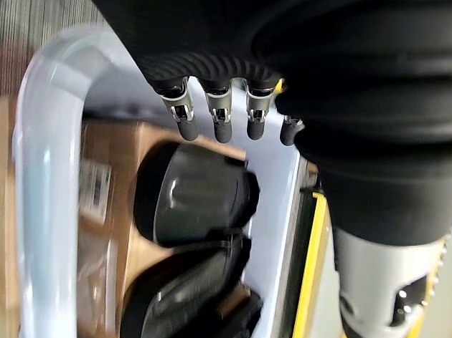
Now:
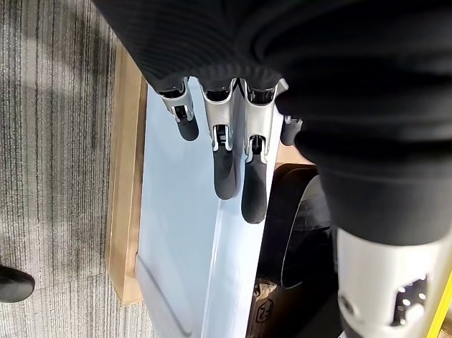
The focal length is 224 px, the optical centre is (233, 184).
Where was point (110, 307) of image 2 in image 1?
out of view
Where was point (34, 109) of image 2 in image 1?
out of view
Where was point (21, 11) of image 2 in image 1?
out of view
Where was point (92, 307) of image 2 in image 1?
out of view
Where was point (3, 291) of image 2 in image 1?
out of view
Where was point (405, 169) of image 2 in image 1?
on the gripper
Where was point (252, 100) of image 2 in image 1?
on the gripper
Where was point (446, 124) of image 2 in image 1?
on the gripper
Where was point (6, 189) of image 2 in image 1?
out of view
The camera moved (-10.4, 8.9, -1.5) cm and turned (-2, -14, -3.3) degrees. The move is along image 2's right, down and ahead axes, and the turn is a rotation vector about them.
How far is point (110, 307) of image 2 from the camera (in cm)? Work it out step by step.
Match in image 1: out of view, so can't triangulate
Depth by eye: about 60.9 cm
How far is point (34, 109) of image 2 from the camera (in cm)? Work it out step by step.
Match in image 1: out of view, so can't triangulate
Depth by eye: about 44.1 cm
